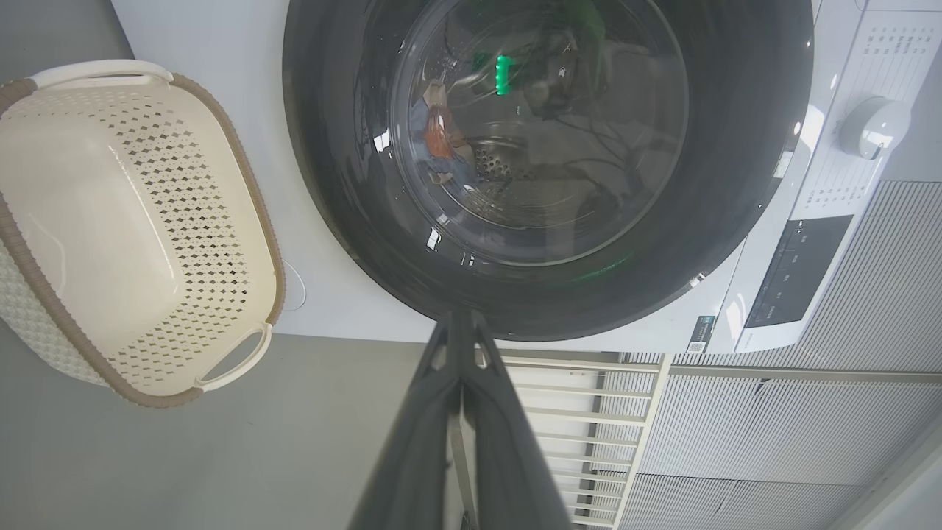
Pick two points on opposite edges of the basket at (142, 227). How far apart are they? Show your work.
True size ≈ 29.6 cm
Opposite edges: (142, 62), (142, 404)
Size in the image = 404 − 62 = 342 px
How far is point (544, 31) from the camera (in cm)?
34.2
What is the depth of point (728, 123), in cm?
30.6
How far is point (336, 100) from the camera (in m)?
0.345
